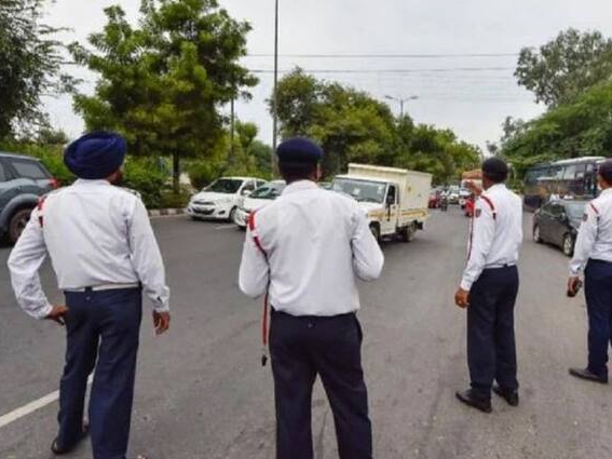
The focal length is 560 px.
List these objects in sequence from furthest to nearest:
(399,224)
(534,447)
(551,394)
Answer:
1. (399,224)
2. (551,394)
3. (534,447)

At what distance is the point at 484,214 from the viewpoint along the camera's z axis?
13.4 feet

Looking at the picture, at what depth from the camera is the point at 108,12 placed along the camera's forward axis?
65.1 feet

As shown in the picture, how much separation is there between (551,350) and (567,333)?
0.88 m

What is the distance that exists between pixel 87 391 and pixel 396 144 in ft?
155

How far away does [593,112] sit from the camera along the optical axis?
4356 cm

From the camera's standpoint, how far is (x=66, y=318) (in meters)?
2.93

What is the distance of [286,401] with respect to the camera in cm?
270

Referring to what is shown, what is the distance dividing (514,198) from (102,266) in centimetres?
295

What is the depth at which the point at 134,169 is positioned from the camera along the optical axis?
2039cm

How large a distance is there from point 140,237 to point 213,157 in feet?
66.6

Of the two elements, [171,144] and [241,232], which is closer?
[241,232]

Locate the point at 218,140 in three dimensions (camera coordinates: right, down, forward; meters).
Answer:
(-3.53, -3.56, 22.18)

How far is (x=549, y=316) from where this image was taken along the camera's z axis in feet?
23.7

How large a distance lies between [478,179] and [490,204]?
63 cm

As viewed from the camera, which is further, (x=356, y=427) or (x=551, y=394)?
(x=551, y=394)

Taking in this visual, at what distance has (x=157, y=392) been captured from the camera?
4103mm

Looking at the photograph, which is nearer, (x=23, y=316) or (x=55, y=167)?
(x=23, y=316)

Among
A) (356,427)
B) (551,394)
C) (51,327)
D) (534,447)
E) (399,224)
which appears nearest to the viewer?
(356,427)

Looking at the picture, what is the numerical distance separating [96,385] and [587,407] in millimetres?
3494

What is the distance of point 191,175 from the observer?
28.5 meters

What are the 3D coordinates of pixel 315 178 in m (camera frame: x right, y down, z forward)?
(0.05, -0.25, 2.70)

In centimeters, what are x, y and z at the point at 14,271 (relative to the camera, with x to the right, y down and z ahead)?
(-161, 23, 298)
